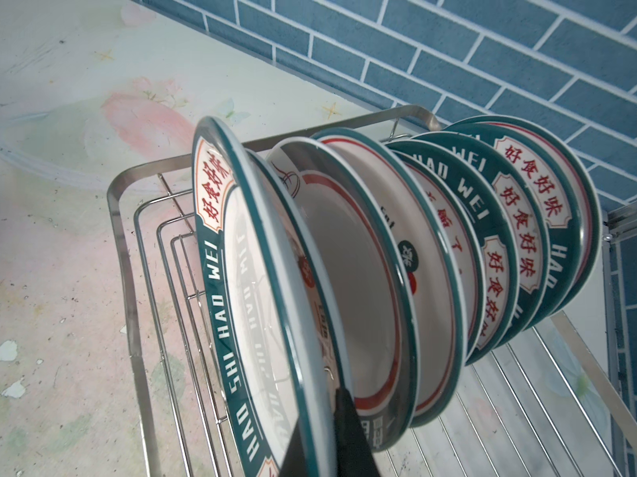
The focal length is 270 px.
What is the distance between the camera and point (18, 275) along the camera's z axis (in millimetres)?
278

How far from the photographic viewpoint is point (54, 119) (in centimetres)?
35.0

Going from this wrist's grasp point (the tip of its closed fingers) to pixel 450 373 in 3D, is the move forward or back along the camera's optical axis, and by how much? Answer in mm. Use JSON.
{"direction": "forward", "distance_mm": 21}

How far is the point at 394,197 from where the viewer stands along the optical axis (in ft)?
0.422

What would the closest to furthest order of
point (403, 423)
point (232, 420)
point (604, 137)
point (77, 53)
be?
point (403, 423) → point (232, 420) → point (604, 137) → point (77, 53)

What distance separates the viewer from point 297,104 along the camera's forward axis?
1.370 feet

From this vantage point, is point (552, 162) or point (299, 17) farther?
point (299, 17)

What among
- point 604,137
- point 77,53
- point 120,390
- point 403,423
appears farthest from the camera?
point 77,53

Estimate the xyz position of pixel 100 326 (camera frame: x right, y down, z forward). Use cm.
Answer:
(-21.8, 8.3, 27.0)

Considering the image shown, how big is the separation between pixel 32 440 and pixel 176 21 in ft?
1.739

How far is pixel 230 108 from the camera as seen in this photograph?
39.6 centimetres

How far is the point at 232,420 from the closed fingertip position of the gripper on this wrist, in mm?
132

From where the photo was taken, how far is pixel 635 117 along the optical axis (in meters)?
0.337

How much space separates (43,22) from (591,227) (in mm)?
682

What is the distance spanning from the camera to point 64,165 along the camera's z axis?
0.329 m

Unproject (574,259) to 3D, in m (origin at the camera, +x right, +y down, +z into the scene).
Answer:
(0.173, 0.013, 0.177)

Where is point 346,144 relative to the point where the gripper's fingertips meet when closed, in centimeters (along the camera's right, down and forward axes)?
(1.5, -10.3, 5.9)

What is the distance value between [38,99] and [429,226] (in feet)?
1.629

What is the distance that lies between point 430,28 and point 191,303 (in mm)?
426

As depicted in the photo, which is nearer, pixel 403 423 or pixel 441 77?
pixel 403 423

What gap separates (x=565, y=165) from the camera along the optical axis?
18.7 cm

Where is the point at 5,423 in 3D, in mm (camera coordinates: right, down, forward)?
(-271, 150, 232)

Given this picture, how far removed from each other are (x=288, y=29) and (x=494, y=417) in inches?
22.01

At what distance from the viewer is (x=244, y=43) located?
0.467m

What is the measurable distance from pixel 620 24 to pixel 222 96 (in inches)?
18.43

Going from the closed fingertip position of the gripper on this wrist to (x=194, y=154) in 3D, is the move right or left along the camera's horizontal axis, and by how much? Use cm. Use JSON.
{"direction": "left", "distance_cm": 7.6}

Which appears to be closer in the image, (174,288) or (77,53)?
(174,288)
